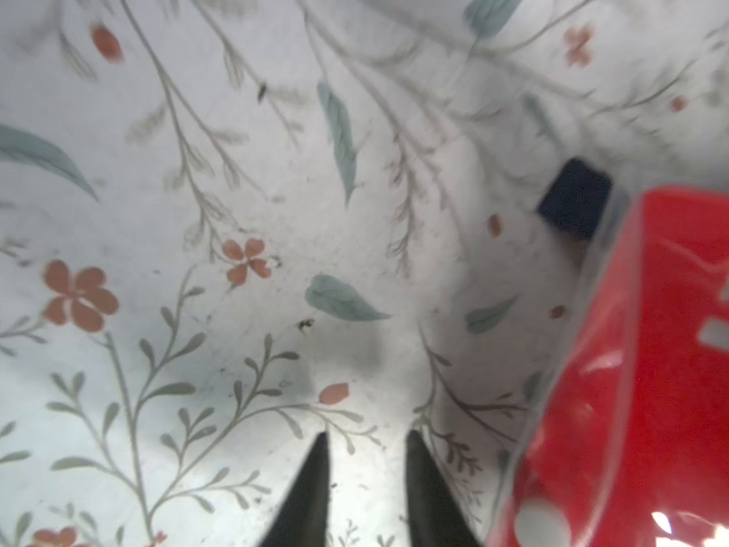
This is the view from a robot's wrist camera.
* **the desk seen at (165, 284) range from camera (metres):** 0.091
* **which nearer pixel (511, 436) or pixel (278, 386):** pixel (278, 386)
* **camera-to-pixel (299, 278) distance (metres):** 0.100
